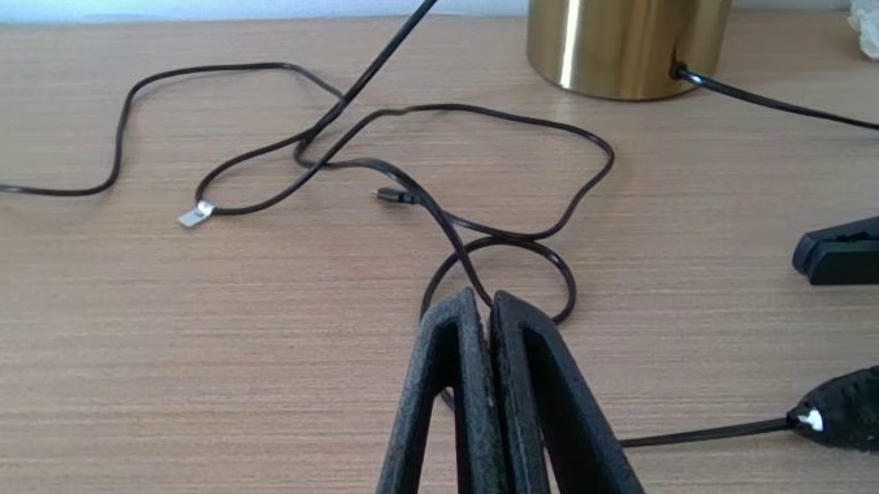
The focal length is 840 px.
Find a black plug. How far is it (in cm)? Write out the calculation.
Pixel: (853, 414)
Endpoints: (848, 375), (873, 450)
Size in pixels = √((873 − 848)² + (450 − 375)²) = 79 px
Actual size ≈ 3.0 cm
Depth = focal length × actual size / size in pixels = 840 × 3.0 / 79 = 31.9 cm
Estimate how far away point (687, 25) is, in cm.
46.1
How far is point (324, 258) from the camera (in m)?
0.41
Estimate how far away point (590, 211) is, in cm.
42.8
